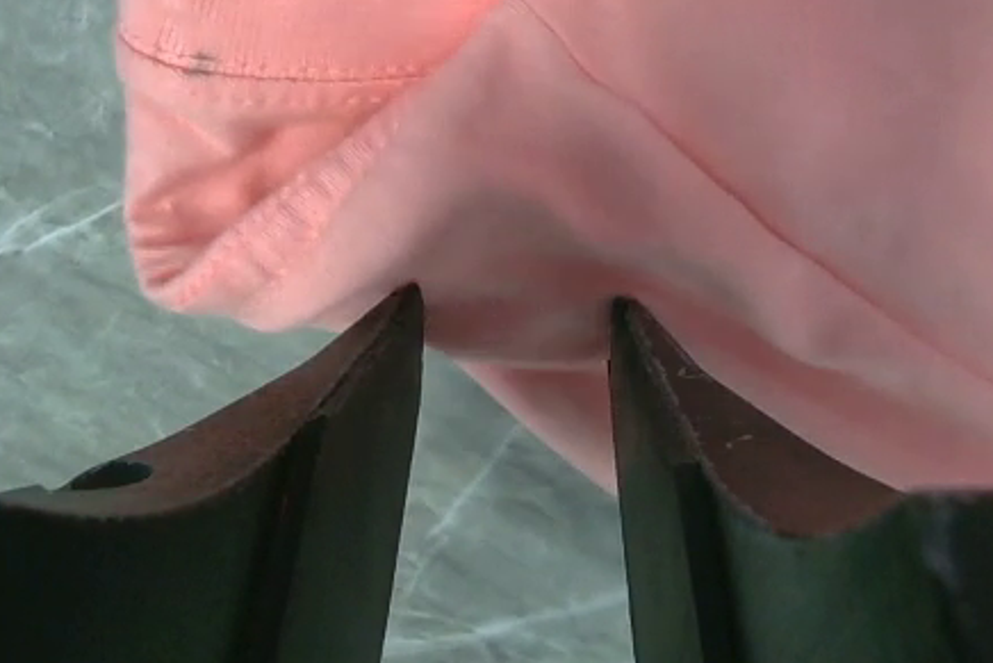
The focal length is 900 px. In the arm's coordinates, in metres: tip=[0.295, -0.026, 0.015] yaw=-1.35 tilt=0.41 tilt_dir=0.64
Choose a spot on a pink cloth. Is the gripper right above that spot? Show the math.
Pink cloth: at (818, 10)
Spot straight below the gripper: (519, 305)
Error right in the picture ≈ 0.042 m
Error up in the picture ≈ 0.053 m
Picture right, in the arm's axes = (cos(yaw), sin(yaw)) = (cos(-1.35), sin(-1.35)) = (0.219, -0.976)
Picture up, in the arm's axes = (-sin(yaw), cos(yaw)) = (0.976, 0.219)
Move = error right · picture right + error up · picture up = 0.042 · (0.219, -0.976) + 0.053 · (0.976, 0.219) = (0.061, -0.029) m
Target = tip + move = (0.295, -0.026) + (0.061, -0.029) = (0.356, -0.055) m
Distance to move = √(0.061² + (-0.029)²) = 0.068 m
Lined up (within 0.02 m)? 0.068 ≥ 0.02, so no
